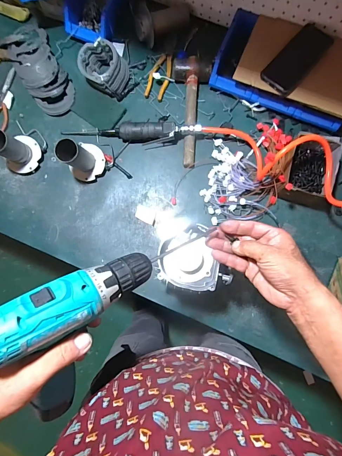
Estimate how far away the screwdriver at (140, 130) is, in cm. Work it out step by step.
Edges: (61, 133), (201, 130)
True size parallel to the image plane ≈ 35.9 cm
Apparent size = √((201 − 61)² + (133 − 130)²) = 140 px
Focal length ≈ 280 px
Depth = focal length × true size ÷ apparent size = 280 × 35.9 ÷ 140 = 71.8 cm
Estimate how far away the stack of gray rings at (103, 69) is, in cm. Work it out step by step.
Edges: (83, 45), (123, 97)
True size parallel to the image plane ≈ 16.9 cm
Apparent size = √((123 − 83)² + (97 − 45)²) = 66 px
Depth = focal length × true size ÷ apparent size = 280 × 16.9 ÷ 66 = 71.7 cm
